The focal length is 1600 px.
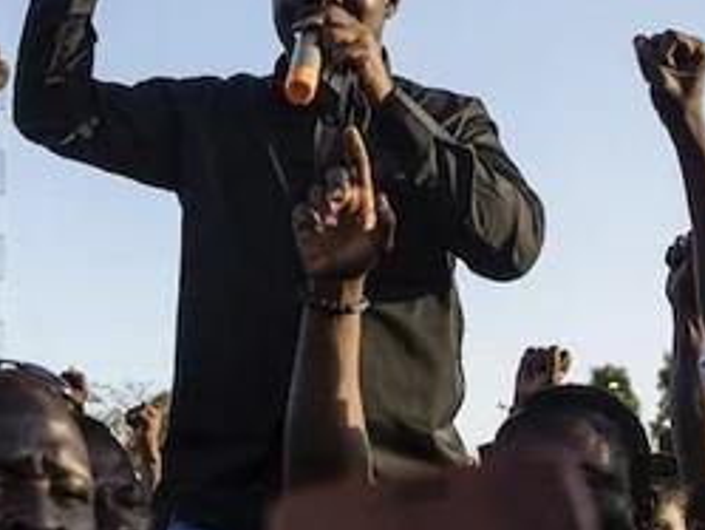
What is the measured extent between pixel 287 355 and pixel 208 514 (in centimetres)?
43

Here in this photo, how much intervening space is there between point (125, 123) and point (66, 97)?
218 mm

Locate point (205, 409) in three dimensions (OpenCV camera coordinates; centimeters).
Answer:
(-37, 36, 399)

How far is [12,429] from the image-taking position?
322 cm

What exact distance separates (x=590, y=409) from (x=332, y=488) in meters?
3.66

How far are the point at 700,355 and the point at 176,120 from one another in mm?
1602

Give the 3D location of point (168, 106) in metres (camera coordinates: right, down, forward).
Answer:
(-0.51, -0.44, 4.37)

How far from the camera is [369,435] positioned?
4.00m

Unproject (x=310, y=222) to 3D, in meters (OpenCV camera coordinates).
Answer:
(-0.09, -0.09, 3.45)

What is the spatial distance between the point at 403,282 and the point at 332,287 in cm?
72

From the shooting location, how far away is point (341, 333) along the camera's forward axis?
3463mm

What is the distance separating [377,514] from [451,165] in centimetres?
311

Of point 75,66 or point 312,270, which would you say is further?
point 75,66

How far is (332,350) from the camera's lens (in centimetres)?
346

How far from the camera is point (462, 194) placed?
4.08 metres

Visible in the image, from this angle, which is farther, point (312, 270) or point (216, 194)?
point (216, 194)

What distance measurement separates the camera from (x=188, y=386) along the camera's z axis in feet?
13.3

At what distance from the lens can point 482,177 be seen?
13.6ft

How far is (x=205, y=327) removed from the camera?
4.05 metres

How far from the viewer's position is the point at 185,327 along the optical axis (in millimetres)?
4112
